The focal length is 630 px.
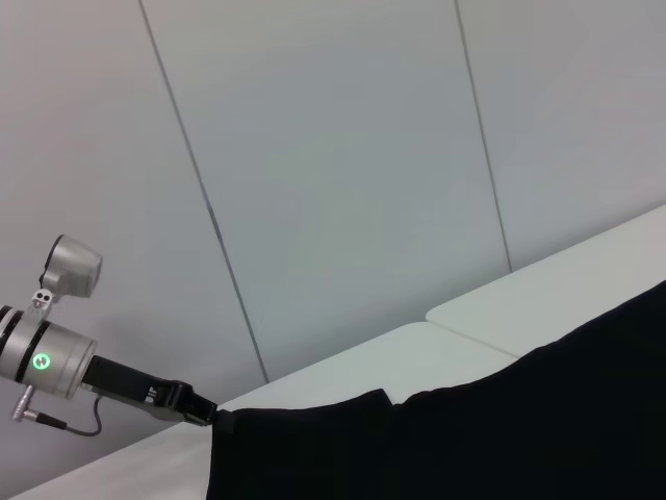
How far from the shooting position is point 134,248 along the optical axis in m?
0.75

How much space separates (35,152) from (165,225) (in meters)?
0.16

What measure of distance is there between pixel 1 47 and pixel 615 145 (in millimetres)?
822

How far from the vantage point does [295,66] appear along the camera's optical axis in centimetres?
77.2

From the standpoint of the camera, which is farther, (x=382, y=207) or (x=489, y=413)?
(x=382, y=207)

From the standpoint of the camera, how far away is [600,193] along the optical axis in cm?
96.5

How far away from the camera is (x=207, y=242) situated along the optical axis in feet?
2.56

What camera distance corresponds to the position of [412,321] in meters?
0.90

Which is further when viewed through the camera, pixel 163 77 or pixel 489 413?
pixel 163 77

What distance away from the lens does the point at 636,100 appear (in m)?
0.95

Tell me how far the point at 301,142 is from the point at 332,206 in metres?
0.09

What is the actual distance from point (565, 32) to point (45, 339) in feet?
2.51

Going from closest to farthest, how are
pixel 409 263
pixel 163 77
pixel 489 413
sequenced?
pixel 489 413
pixel 163 77
pixel 409 263

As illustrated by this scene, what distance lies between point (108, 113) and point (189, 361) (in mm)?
316

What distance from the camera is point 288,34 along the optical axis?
762 mm

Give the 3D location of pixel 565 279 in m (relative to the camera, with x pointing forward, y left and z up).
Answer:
(0.824, -0.294, -0.036)

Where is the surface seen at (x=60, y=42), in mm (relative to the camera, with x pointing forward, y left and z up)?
(683, 298, 225)

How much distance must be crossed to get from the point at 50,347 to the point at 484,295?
54.8 centimetres

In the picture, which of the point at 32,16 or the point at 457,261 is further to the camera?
the point at 457,261

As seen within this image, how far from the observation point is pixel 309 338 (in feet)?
2.79

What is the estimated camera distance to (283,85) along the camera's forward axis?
2.534ft

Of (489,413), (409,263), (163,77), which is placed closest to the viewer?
(489,413)

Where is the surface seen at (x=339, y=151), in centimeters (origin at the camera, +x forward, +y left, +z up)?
(81.4, -0.1, 13.0)
